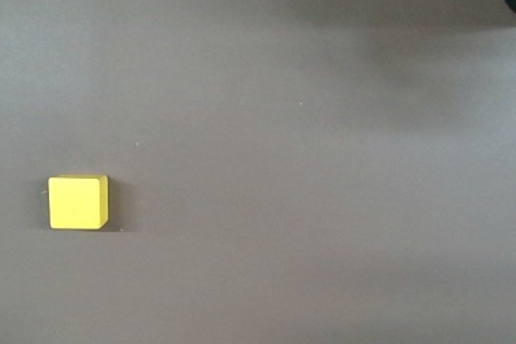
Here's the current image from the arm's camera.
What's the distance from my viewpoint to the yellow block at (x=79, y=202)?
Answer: 50.7 centimetres
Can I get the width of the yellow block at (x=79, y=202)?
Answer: 5.9 centimetres
